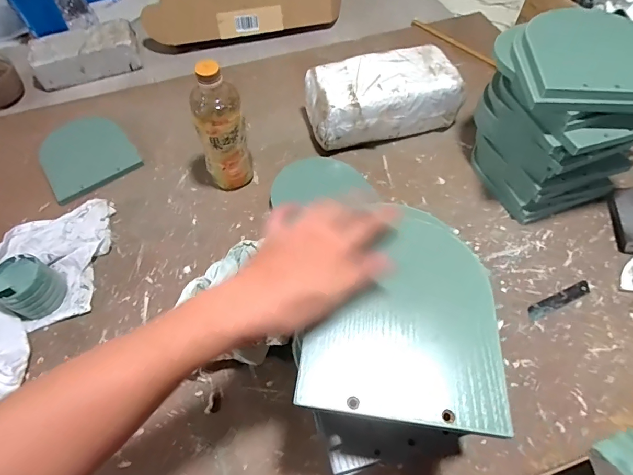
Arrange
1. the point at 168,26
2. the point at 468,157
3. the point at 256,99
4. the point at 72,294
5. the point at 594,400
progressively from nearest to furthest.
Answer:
the point at 594,400 < the point at 72,294 < the point at 468,157 < the point at 256,99 < the point at 168,26

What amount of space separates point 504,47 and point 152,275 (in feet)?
1.880

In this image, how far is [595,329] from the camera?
0.496 meters

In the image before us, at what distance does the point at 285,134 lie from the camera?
70.3 centimetres

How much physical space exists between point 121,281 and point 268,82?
483 mm

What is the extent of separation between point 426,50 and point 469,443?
58.6 cm

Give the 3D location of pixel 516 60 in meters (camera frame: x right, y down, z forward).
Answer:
(0.248, -0.221, 0.489)

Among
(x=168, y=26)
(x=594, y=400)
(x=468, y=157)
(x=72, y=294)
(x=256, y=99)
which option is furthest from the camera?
(x=168, y=26)

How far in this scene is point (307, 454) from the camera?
0.413m

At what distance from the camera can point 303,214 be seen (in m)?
0.317

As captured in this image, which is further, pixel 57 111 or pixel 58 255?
pixel 57 111

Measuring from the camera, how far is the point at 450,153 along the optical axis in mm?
673

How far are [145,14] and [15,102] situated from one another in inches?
13.09

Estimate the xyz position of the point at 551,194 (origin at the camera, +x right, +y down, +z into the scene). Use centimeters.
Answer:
(32.8, -6.0, 55.0)

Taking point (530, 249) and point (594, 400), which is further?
point (530, 249)

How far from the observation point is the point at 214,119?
49.6cm

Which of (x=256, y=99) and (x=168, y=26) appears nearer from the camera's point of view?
(x=256, y=99)

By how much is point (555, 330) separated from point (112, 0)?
49.11 inches

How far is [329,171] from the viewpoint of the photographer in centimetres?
64.0

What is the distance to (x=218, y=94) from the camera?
19.27 inches

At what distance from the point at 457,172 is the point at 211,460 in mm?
551

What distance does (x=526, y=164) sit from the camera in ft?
1.745

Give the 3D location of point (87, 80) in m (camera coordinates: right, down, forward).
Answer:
(-0.496, -0.338, 0.805)
